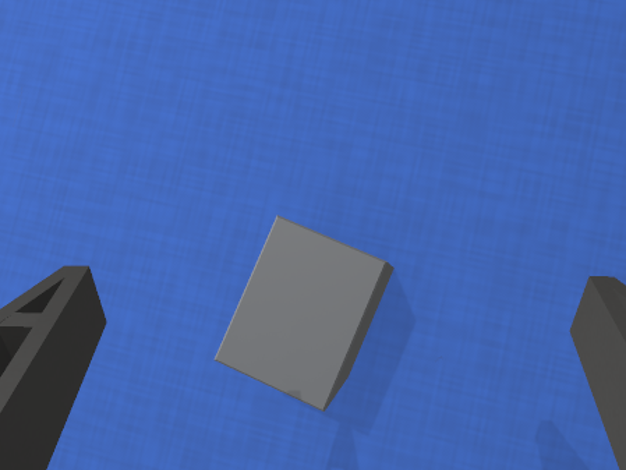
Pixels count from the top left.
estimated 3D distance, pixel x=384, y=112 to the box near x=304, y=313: 143 millimeters.
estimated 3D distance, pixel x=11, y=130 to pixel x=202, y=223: 134 millimeters.
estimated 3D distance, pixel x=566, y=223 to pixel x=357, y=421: 154 millimeters.
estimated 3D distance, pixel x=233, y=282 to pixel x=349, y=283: 117 millimeters.
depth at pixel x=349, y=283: 233 millimeters.
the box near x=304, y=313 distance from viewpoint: 235 millimeters.
